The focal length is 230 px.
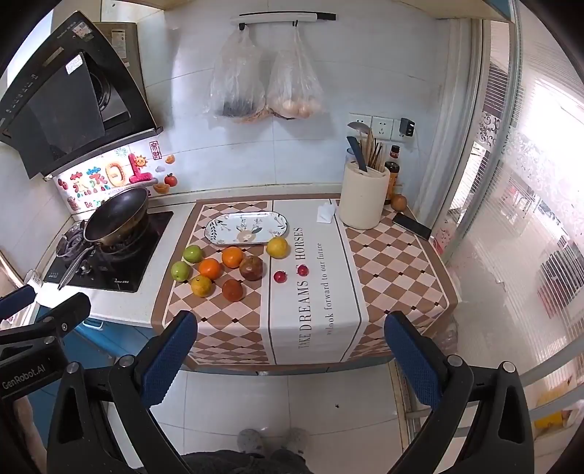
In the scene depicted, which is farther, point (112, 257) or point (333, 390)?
point (333, 390)

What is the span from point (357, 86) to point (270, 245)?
611 mm

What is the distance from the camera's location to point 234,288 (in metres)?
0.549

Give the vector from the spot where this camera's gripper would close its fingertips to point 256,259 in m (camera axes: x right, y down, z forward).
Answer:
(-0.092, -0.006, 0.468)

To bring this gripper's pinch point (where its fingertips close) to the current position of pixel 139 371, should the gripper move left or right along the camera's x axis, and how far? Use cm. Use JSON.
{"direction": "left", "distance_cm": 5.7}

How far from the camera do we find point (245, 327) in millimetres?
516

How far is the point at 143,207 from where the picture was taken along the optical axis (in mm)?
641

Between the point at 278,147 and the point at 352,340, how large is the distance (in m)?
0.693

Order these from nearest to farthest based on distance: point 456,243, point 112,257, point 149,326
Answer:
point 149,326
point 112,257
point 456,243

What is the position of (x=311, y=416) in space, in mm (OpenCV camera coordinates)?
(110, 878, 931)

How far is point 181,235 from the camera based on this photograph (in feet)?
2.457

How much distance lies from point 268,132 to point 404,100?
1.698 ft

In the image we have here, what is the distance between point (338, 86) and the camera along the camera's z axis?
599mm

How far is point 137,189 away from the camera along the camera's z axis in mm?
731

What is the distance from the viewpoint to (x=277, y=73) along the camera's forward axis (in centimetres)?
52.1

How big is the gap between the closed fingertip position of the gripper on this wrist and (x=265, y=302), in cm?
45.2

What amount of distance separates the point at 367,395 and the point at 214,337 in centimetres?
96.7

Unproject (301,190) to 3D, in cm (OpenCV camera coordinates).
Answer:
(4.4, -23.3, 89.6)

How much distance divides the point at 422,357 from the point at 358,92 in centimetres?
80.7

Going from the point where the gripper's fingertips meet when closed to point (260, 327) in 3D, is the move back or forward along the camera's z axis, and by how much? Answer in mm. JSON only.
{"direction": "forward", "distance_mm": 388}

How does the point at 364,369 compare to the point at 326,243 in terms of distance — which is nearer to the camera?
the point at 326,243

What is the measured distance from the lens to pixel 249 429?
857 millimetres

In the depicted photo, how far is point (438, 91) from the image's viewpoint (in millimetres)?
562

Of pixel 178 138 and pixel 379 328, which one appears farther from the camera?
pixel 178 138

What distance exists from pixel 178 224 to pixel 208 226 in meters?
0.165

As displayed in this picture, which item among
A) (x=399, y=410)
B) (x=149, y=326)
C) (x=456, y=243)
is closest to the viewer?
(x=149, y=326)

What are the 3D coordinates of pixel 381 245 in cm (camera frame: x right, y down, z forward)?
(29.6, -0.6, 69.9)
